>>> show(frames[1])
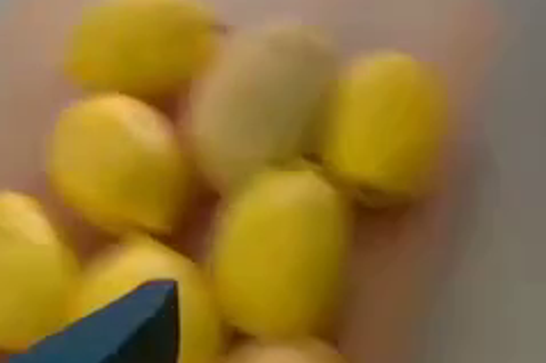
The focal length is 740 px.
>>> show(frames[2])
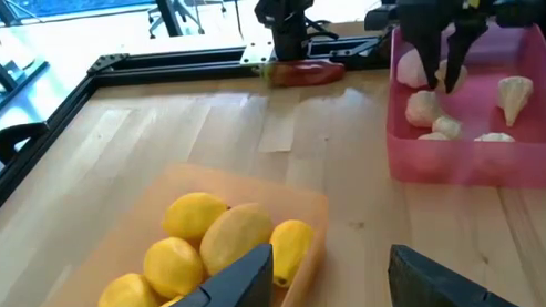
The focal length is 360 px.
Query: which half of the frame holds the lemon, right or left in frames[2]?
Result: left
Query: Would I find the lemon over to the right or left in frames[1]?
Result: left
